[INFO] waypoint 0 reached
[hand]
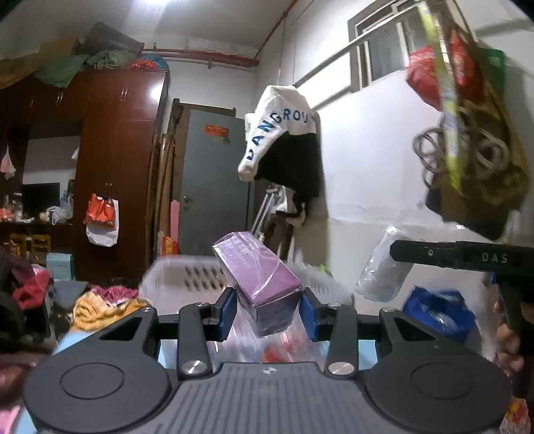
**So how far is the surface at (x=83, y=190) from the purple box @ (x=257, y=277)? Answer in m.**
2.45

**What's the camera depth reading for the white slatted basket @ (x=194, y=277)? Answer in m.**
0.44

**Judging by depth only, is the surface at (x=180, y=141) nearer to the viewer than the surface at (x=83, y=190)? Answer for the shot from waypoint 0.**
No.

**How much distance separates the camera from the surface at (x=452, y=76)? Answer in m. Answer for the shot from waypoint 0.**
0.38

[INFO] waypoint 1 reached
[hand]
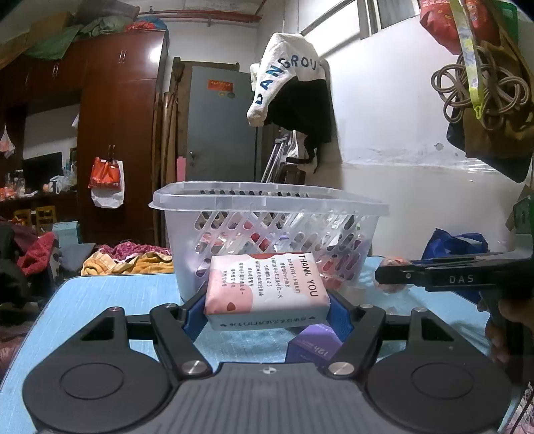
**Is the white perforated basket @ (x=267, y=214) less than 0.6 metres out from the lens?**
Yes.

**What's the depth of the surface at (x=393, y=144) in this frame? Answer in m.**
0.87

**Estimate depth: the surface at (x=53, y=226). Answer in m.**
1.67

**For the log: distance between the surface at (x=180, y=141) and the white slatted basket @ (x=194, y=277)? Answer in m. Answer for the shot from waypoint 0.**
2.49

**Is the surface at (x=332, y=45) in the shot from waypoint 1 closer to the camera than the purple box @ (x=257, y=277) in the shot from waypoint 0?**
No.

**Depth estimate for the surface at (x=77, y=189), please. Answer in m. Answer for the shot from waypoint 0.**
1.81

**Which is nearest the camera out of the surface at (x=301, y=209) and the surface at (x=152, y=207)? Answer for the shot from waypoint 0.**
surface at (x=301, y=209)

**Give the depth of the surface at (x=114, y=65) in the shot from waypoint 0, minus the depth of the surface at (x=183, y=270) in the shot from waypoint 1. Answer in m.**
1.45

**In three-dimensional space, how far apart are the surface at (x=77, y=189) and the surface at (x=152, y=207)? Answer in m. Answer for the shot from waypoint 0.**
0.82

